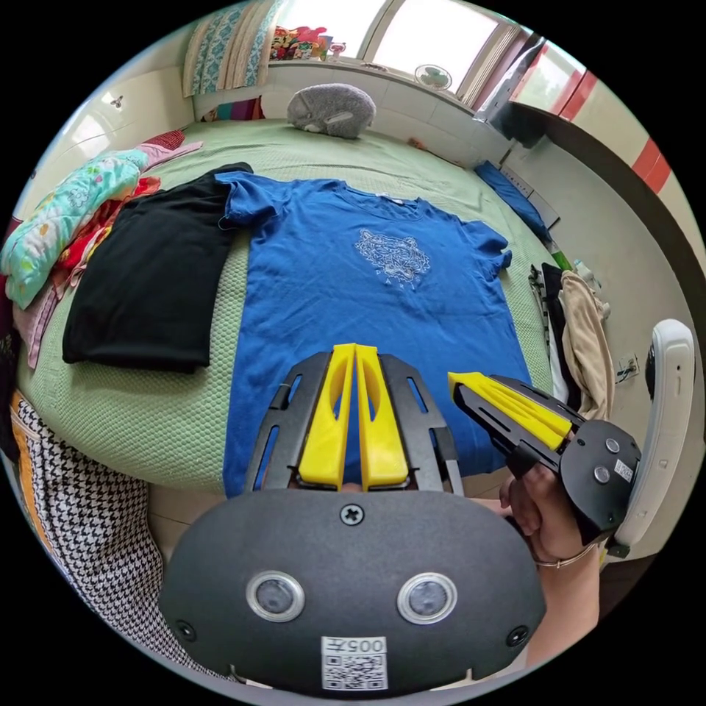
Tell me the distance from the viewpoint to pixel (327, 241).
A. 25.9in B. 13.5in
B. 13.5in
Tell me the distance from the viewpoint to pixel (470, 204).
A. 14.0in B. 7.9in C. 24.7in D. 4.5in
C. 24.7in
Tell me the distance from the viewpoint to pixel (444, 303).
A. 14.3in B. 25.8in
A. 14.3in
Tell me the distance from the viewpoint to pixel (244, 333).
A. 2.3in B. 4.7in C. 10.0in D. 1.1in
C. 10.0in
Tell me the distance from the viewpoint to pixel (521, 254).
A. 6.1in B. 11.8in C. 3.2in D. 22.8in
D. 22.8in
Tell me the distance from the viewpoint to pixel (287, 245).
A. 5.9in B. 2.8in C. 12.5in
C. 12.5in
